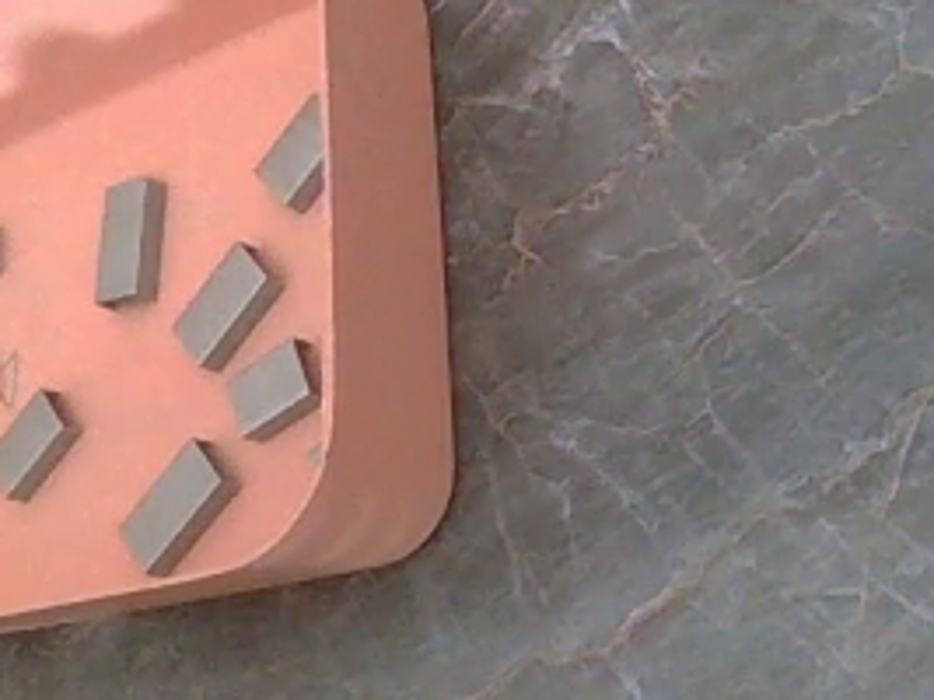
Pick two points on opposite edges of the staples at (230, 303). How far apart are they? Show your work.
Actual size ≈ 2.3 cm
Edges: (189, 356), (260, 265)
Size in pixels = sqrt((260 - 189)^2 + (356 - 265)^2) = 115 px
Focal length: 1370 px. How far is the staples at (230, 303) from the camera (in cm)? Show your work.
Depth = focal length * actual size / size in pixels = 1370 * 2.3 / 115 = 27.4 cm
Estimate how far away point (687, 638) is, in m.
0.20
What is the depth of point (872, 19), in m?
0.21
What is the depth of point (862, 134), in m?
0.21
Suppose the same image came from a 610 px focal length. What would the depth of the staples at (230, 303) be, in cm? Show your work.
Depth = focal length * actual size / size in pixels = 610 * 2.3 / 115 = 12.2 cm
